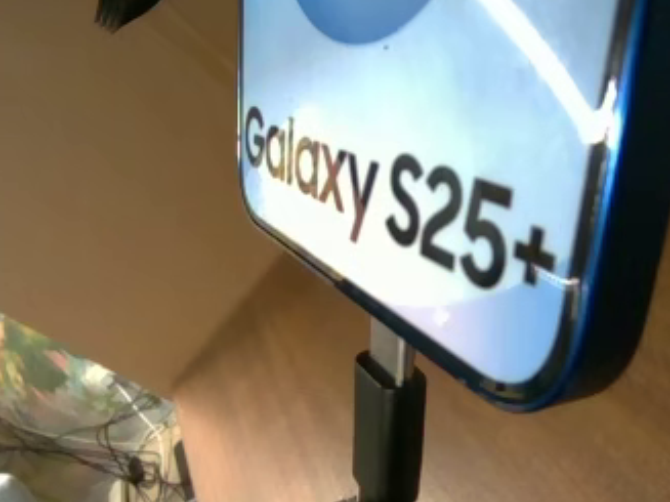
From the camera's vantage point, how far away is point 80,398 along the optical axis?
249.8 centimetres

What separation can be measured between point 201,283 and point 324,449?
0.347 metres

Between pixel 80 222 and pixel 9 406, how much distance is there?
1.921 metres

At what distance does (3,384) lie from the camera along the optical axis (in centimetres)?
238.9

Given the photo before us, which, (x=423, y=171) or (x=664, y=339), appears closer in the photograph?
(x=423, y=171)

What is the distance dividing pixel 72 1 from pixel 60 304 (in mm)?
357

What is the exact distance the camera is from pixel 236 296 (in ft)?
2.975

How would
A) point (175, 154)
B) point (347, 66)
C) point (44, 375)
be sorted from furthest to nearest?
point (44, 375) → point (175, 154) → point (347, 66)

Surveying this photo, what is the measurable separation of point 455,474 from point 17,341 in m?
2.194

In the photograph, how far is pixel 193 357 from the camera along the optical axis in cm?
93.1

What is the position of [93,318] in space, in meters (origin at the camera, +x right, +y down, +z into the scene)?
(-0.307, 0.088, 0.874)

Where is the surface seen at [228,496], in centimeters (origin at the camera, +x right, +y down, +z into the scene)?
(-11.0, 25.6, 68.6)

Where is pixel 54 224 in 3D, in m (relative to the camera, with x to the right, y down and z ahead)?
(-0.327, -0.029, 0.812)

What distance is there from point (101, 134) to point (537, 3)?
790 mm

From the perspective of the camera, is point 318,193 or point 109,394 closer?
point 318,193

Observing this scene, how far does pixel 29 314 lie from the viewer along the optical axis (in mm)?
852

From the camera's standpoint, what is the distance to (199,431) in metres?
0.805

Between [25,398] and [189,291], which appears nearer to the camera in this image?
[189,291]

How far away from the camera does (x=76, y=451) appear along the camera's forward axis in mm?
2589

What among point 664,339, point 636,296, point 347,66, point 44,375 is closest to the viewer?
point 636,296

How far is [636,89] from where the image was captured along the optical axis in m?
0.043

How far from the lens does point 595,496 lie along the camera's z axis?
40.0 centimetres

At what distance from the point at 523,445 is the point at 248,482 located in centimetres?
32.4
